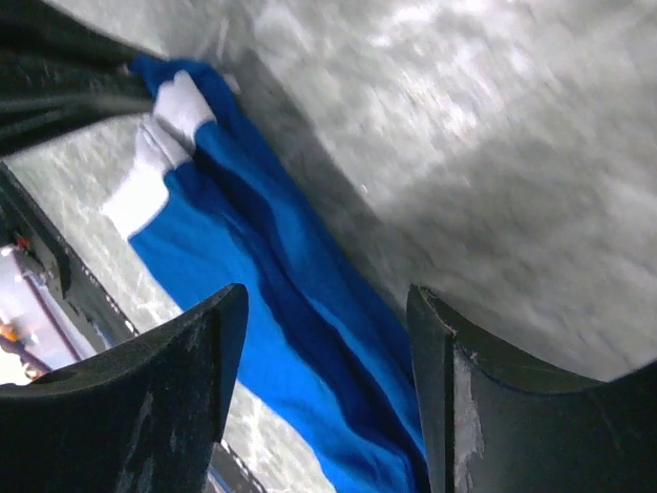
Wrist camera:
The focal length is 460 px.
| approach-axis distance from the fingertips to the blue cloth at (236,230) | 2.3 centimetres |
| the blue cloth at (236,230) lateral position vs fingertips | left: 3.2 centimetres |
